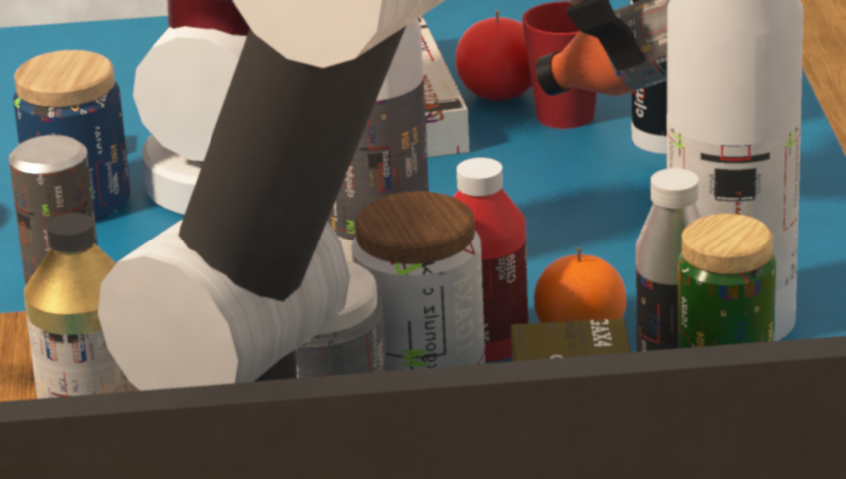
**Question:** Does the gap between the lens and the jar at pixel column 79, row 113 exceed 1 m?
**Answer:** Yes

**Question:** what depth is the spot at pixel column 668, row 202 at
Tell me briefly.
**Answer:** Roughly 1.70 m from the viewpoint.

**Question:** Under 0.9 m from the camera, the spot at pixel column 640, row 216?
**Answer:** No

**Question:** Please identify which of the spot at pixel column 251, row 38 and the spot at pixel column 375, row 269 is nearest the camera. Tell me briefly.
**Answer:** Going with the spot at pixel column 251, row 38.

